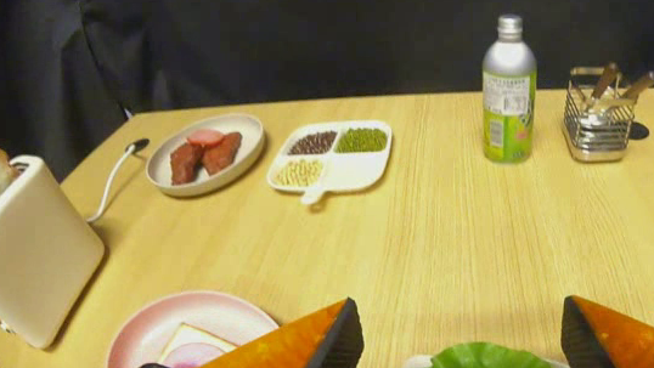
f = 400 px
### Find the real distance, not the image one, between the green bottle at (509, 94) and the surface at (467, 148). Give it in cm.
12.2

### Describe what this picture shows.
A robot's gripper reaches over a light wooden table set with plates of food, a divided dish of beans, a bottle, a wire basket of utensils and a white toaster, with dark cloth behind.

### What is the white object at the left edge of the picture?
A toaster

### What's the camera's distance to the surface at (652, 364)? Give it in cm.
7.1

### is the pink plate at (162, 330) nearer to camera compared to the surface at (467, 148)
yes

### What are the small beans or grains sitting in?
They are in a white divided dish with a short handle.

### Estimate depth: the green bottle at (509, 94). Give it in cm.
36.6

